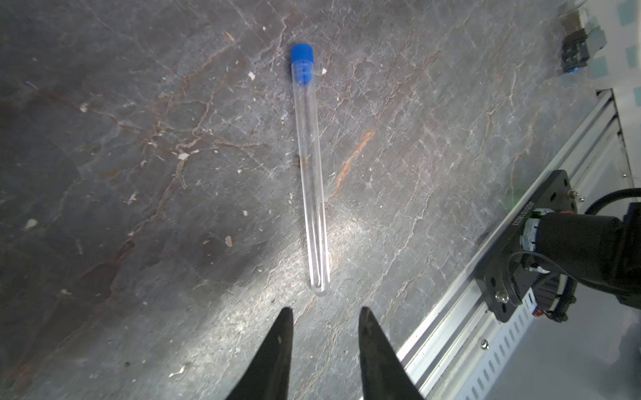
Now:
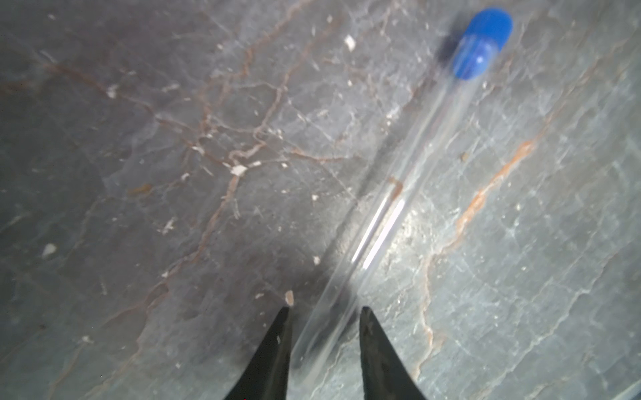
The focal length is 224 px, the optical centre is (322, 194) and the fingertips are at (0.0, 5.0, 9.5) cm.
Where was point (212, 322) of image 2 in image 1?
[171, 266]
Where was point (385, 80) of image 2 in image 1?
[276, 97]
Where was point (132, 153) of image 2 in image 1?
[101, 148]
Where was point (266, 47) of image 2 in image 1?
[196, 78]
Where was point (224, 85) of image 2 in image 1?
[169, 102]
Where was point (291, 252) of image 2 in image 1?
[226, 209]
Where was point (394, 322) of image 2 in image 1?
[304, 250]
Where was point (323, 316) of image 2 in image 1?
[255, 250]
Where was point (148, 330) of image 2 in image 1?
[119, 278]
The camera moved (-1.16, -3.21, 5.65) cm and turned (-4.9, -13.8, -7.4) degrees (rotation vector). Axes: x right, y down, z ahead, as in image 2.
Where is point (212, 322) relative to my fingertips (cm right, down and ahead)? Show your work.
Same point in image 1: (171, 266)
Lens distortion: small
Without the rotation = (171, 266) rotated by (4.9, 13.8, 7.4) degrees = (236, 224)
Disparity in y = 224 - 322 = -98 px
Pixels from centre = 224 - 194 = 30 px
Depth = (focal length * move down - pixels from centre * move ahead) / disparity = (224 * (-3.21) - 30 * 5.65) / (-98) = (-719.04 - 169.5) / (-98) = -888.54 / (-98) = 9.1 cm
Right of the camera: about -4.5 cm
Down from the camera: about 4.9 cm
Offset = (right, down, depth) - fingertips = (-4.5, 4.9, 9.1) - (0.0, 5.0, 9.5) = (-4.5, -0.1, -0.4) cm
Is that point where the fingertips would close? maybe
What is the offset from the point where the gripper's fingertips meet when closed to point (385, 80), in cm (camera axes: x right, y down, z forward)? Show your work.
Same point in image 1: (276, 97)
Lens distortion: small
Without the rotation = (276, 97) rotated by (4.9, 13.8, 7.4) degrees = (344, 73)
Disparity in x = 344 - 385 = -41 px
Pixels from centre = 344 - 322 = 22 px
Depth = (focal length * move right - pixels from centre * move ahead) / disparity = (224 * (-1.16) - 22 * 5.65) / (-41) = (-259.84 - 124.3) / (-41) = -384.14 / (-41) = 9.4 cm
Right of the camera: about 2.6 cm
Down from the camera: about -4.5 cm
Offset = (right, down, depth) - fingertips = (2.6, -4.5, 9.4) - (0.0, 5.0, 9.5) = (2.6, -9.5, -0.1) cm
Is that point where the fingertips would close? no
